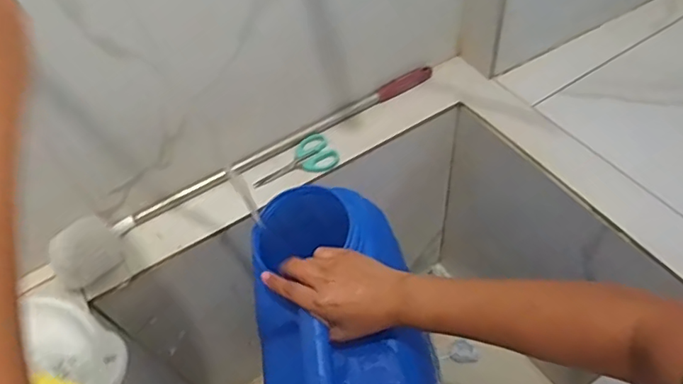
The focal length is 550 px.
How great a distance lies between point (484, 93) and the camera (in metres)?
0.836

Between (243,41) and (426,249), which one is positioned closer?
(243,41)

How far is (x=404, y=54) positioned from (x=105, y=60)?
1.627ft

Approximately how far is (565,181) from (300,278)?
400mm

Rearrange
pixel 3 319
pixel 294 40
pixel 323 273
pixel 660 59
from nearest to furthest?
pixel 3 319
pixel 323 273
pixel 294 40
pixel 660 59

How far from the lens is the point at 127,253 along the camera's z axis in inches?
26.82

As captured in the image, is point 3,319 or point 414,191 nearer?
point 3,319

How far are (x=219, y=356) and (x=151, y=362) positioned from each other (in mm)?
187

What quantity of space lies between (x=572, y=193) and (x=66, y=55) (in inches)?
24.68

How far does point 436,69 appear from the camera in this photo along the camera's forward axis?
2.870 ft

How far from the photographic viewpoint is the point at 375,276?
1.766 feet

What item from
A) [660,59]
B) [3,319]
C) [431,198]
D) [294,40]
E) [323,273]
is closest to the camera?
[3,319]

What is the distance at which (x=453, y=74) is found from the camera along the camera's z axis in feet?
2.839

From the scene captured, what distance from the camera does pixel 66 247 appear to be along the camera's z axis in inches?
24.98

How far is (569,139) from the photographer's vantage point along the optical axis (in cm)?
78.2

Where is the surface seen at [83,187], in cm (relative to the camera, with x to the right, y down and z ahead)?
(-31.3, -0.6, 66.3)

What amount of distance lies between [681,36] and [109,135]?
0.919 m

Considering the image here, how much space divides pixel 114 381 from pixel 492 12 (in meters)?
0.683

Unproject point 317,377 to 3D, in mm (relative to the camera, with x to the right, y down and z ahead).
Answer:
(-22, 173, 510)

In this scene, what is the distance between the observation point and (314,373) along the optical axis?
516mm

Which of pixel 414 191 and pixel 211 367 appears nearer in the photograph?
pixel 211 367

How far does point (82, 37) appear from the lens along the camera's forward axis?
0.550 m

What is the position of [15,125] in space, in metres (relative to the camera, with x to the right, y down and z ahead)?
(-0.156, -0.032, 0.261)
